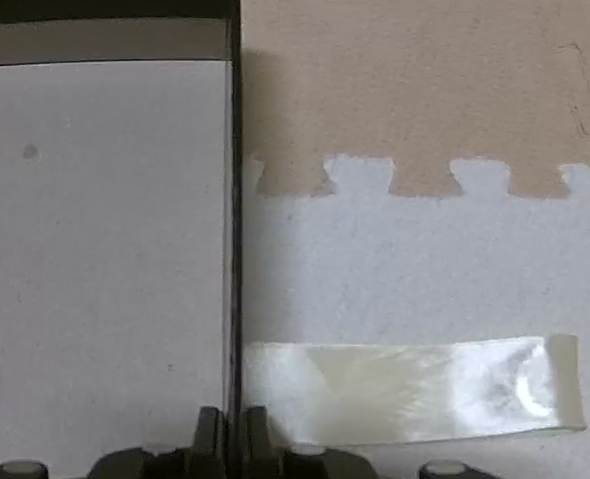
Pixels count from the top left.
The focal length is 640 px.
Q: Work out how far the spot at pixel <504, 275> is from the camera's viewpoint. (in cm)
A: 21.9cm
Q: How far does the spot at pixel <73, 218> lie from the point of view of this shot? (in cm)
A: 20.5cm
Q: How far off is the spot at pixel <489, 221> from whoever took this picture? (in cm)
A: 22.7cm
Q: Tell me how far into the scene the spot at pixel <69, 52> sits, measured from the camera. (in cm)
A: 21.8cm
